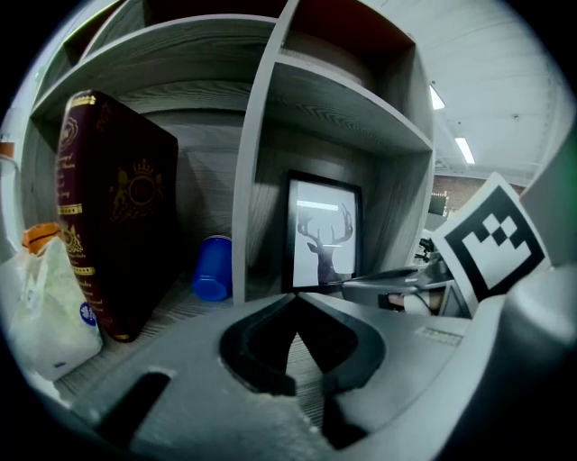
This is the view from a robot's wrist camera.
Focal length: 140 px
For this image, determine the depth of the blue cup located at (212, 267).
15.8 cm
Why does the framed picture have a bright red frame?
The frame isn't red; it is black.
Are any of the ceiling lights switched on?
Yes, they are on.
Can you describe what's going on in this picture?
A gripper is facing a grey wood-grain shelving unit. On the left are a big maroon book with gold decoration, a blue cylindrical object and a whitish plastic bag, and on the right is a black-framed picture of an antlered deer. A black-and-white square marker and a room with bright ceiling lights are visible at the right.
